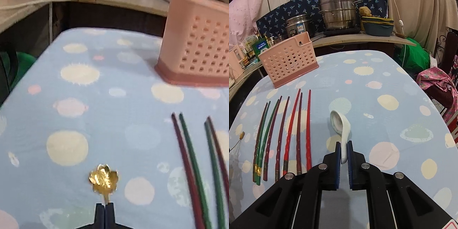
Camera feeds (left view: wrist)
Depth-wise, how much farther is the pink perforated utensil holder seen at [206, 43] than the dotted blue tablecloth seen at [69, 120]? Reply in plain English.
The gap is 3.9 cm.
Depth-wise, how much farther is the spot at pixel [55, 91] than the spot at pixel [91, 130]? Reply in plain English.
The gap is 4.6 cm.
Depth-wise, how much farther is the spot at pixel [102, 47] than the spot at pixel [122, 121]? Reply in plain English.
The gap is 14.9 cm.
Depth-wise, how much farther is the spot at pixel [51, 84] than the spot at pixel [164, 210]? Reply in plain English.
The gap is 12.1 cm.
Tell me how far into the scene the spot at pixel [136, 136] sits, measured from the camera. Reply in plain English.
Roughly 25.2 cm from the viewpoint.
